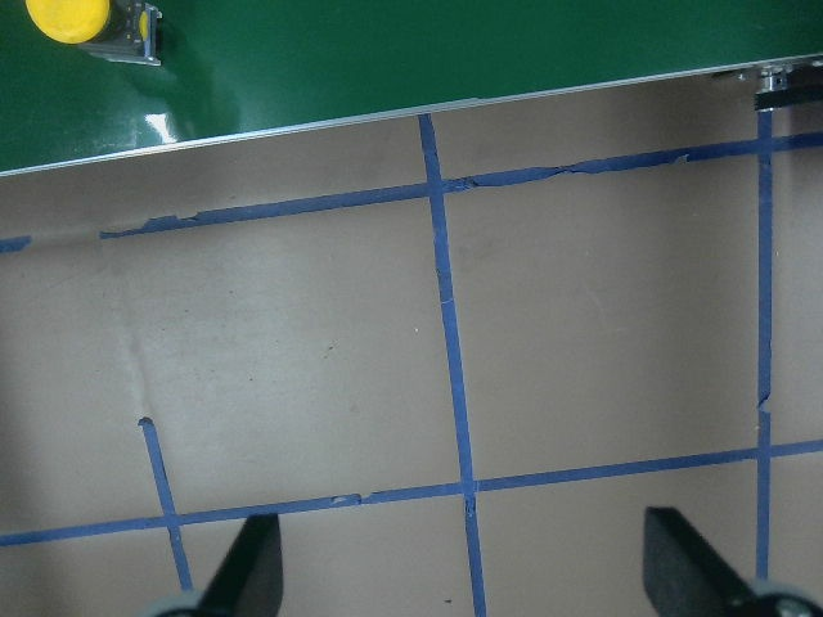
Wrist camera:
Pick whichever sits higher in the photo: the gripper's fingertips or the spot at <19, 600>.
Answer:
the gripper's fingertips
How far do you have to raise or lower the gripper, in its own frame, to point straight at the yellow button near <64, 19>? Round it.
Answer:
up 19 centimetres
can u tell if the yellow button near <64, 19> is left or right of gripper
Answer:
left
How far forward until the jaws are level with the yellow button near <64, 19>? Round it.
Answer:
around 15 centimetres
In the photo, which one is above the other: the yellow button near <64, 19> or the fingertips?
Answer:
the yellow button near <64, 19>
